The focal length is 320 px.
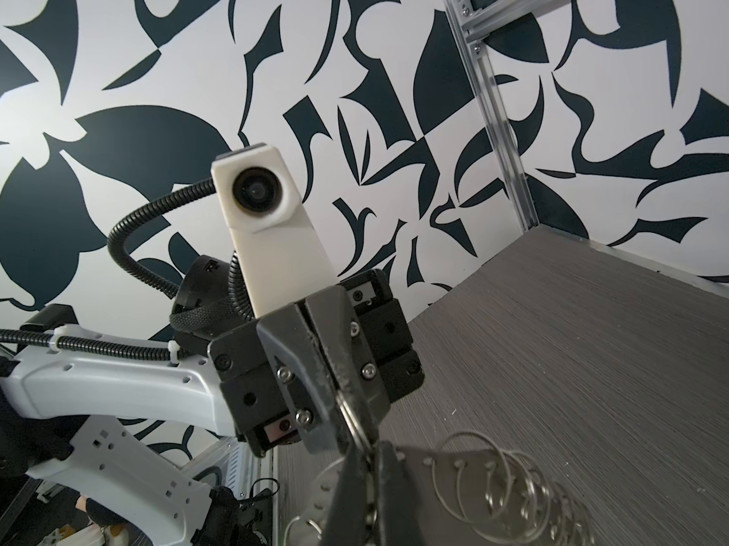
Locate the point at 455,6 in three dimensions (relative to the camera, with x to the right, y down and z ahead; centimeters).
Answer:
(16.5, -44.8, 57.3)

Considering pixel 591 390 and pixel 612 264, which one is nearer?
pixel 591 390

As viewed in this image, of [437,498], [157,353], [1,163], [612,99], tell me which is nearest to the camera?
[437,498]

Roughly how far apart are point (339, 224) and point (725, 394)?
1.981ft

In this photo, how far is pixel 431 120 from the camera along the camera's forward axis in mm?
651

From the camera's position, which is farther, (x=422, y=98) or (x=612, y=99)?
(x=422, y=98)

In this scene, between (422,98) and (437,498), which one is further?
(422,98)

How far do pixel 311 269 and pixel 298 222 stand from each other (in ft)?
0.088

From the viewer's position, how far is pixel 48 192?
54.1cm

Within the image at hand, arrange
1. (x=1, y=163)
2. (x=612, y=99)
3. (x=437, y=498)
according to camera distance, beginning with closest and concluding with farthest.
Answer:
(x=437, y=498), (x=612, y=99), (x=1, y=163)

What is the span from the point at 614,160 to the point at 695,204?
0.396 feet

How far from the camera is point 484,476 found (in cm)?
9.3

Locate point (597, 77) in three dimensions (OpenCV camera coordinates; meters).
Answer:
(0.327, -0.257, 0.440)

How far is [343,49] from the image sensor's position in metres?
0.572

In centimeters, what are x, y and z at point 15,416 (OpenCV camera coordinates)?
(-29.5, 11.4, 28.0)

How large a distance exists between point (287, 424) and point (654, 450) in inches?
15.84

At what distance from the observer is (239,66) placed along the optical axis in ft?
1.784

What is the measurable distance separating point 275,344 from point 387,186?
58.0cm

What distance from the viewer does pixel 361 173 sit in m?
0.653

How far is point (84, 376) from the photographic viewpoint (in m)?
0.276

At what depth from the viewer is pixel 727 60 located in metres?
0.314

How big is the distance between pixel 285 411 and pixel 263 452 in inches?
0.92

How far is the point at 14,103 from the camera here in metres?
0.493
